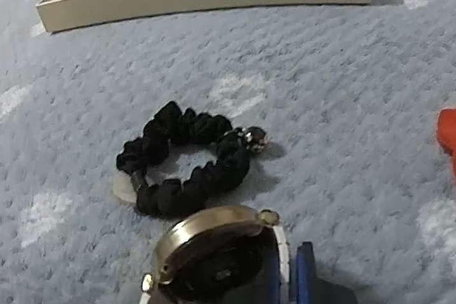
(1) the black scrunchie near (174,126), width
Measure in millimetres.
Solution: ~62 mm
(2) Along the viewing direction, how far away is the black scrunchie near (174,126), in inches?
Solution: ~8 in
